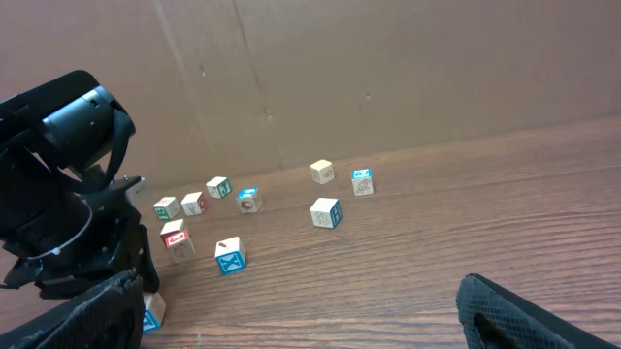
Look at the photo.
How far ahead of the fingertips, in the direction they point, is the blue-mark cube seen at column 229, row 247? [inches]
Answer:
Around 9.8 inches to go.
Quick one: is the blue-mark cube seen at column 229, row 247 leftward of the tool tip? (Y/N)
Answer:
Y.
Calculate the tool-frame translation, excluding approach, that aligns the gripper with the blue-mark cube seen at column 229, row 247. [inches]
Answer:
The gripper should go 4.0 inches left and 7.1 inches down.
